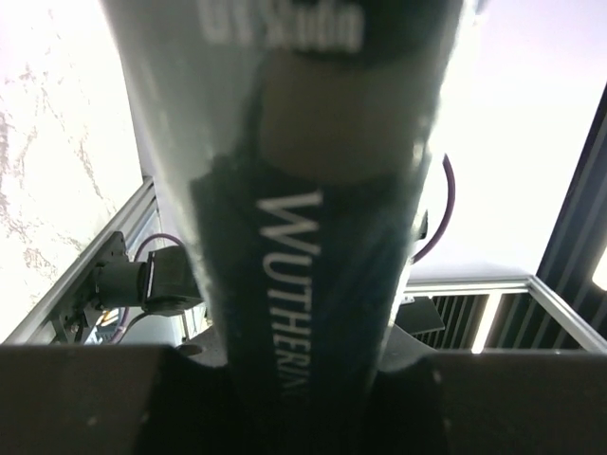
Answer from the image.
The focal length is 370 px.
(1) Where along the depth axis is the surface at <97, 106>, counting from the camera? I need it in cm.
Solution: 52.6 cm
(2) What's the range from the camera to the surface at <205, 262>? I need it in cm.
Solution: 5.7 cm
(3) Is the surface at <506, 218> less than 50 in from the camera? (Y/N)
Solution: Y
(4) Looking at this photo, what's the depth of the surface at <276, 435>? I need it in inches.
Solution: 3.0 in
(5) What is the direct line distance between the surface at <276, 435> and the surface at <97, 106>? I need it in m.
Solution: 0.580 m
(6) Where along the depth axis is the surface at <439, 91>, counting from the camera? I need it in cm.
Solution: 4.4 cm
